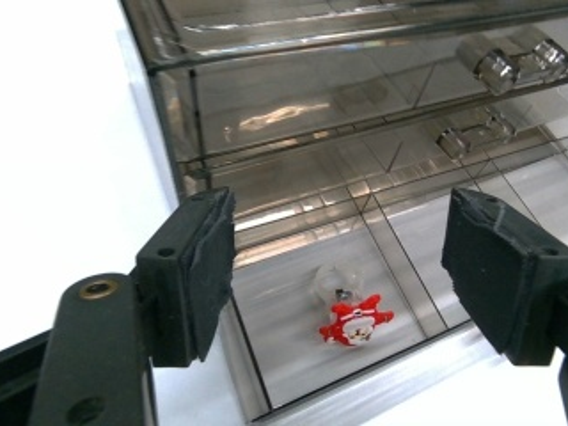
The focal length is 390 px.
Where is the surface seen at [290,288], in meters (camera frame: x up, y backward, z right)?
(-0.031, -0.160, 0.003)

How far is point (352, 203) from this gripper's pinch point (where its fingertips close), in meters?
0.074

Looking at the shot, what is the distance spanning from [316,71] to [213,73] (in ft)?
0.087

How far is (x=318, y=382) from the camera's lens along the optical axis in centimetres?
14.1

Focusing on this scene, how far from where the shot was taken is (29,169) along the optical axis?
0.591 ft

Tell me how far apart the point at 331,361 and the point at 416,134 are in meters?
0.091

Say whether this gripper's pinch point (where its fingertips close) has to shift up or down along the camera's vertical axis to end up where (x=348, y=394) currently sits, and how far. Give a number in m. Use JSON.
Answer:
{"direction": "down", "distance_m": 0.061}

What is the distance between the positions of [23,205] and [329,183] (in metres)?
0.130

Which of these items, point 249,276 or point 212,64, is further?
point 249,276

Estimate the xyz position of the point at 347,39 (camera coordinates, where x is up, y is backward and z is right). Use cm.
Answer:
(4.1, -9.0, 1.5)

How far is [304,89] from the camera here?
9.8 centimetres

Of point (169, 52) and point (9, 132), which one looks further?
point (9, 132)

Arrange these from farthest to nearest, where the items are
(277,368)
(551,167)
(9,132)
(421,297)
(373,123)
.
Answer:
(551,167) → (9,132) → (421,297) → (277,368) → (373,123)

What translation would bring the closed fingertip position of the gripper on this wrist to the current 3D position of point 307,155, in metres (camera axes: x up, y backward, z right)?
(0.025, -0.009, -0.011)

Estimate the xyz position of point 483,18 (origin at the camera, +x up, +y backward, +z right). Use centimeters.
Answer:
(5.4, -10.2, 5.6)

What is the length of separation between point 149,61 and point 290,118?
40 mm

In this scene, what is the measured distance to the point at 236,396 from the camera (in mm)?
137

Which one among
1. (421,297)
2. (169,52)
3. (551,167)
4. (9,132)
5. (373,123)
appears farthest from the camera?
(551,167)

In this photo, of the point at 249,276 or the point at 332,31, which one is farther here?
the point at 249,276

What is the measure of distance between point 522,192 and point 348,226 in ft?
0.338

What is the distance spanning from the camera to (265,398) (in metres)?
0.137

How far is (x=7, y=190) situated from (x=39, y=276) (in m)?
0.046

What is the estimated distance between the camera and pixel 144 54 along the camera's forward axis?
7.7 cm

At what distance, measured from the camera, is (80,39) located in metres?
0.232

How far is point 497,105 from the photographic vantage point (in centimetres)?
14.2

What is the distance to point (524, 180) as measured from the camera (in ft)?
0.670

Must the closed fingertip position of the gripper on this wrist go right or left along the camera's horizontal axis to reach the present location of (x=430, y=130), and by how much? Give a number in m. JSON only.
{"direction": "right", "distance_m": 0.035}
